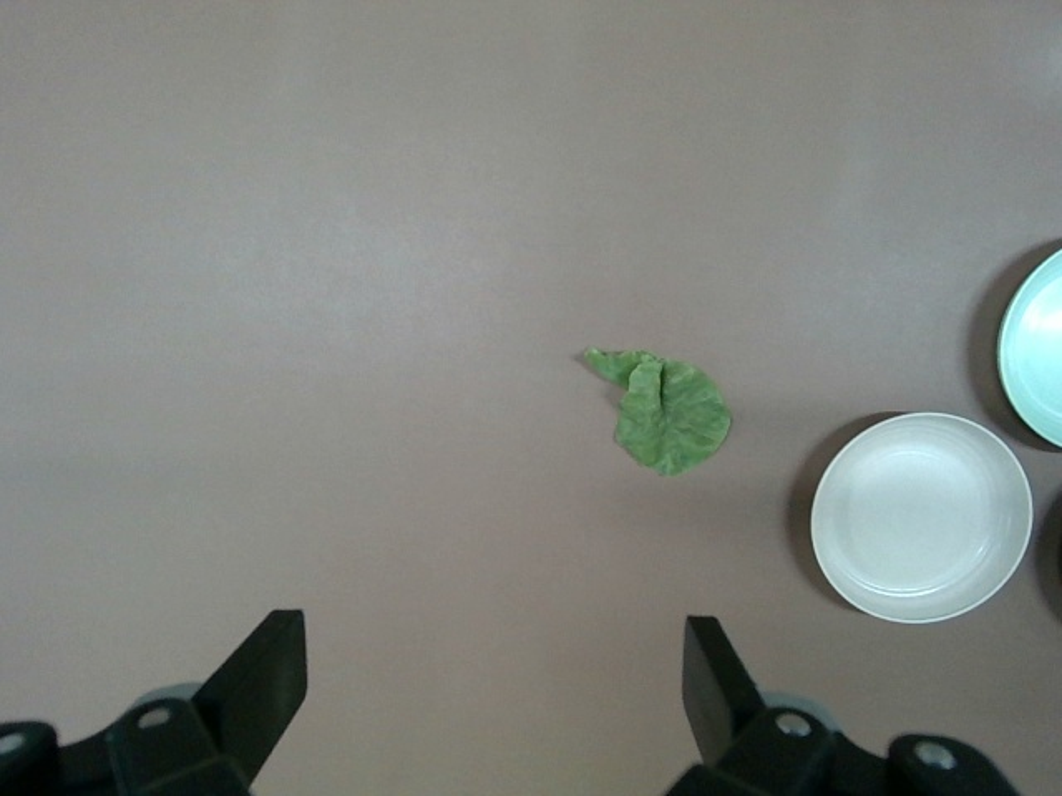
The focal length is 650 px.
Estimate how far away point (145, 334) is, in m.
0.618
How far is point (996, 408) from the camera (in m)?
0.594
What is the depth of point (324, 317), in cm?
61.0
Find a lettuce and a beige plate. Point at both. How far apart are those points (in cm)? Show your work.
Lettuce: pixel (666, 408), depth ≈ 59.9 cm
Beige plate: pixel (921, 519), depth ≈ 60.0 cm
Offset across the image ≈ 26.4 cm
Depth offset = 60.0 - 59.9 = 0.1 cm
Distance = sqrt(offset across the image^2 + depth offset^2) = sqrt(26.4^2 + 0.1^2) = 26.4 cm
